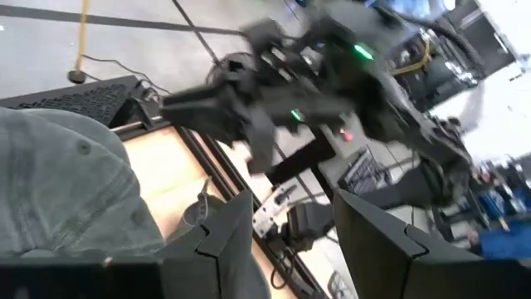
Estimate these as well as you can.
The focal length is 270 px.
In which direction and by how much should the end effector translate sideways to align with the fabric located at x=75, y=210?
left by 145 mm
Given the gripper's current pointing direction, how far ahead of the fingertips is the fabric located at x=75, y=210?
about 64 mm
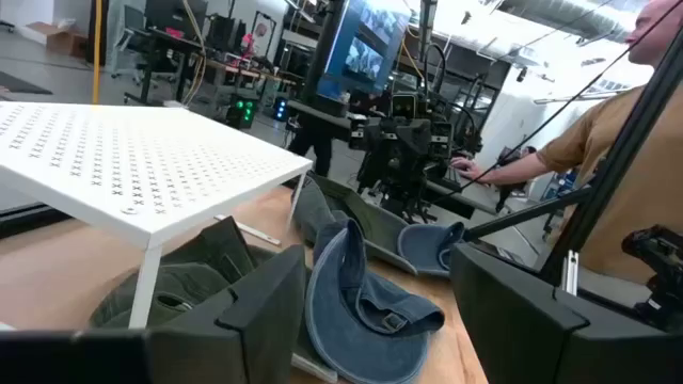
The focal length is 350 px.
Given the gripper's current pointing direction, how far ahead of the fingertips is the hat located at x=370, y=321?
about 223 mm
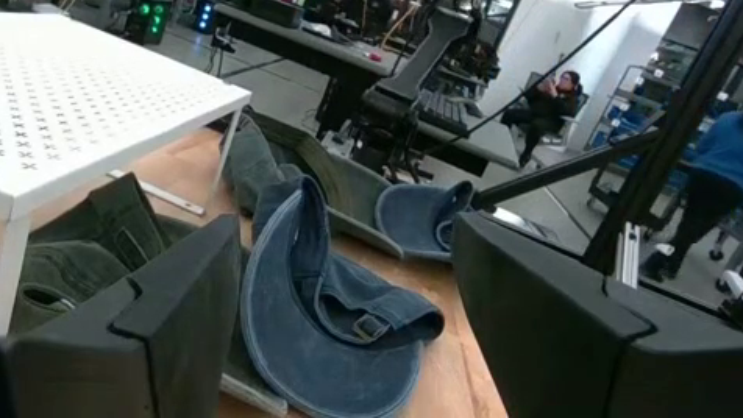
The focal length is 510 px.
Given the gripper's current pointing direction, how far ahead of the fingertips is the fabric located at x=336, y=326?
about 224 mm
